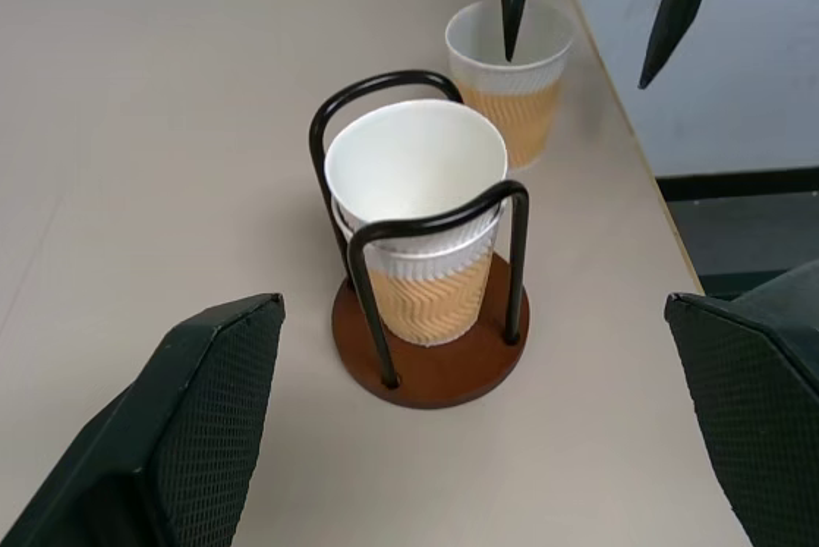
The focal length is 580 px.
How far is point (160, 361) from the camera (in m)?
0.073
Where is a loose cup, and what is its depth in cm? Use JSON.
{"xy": [517, 79], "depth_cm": 31.3}
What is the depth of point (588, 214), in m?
0.342
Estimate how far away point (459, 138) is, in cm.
25.0
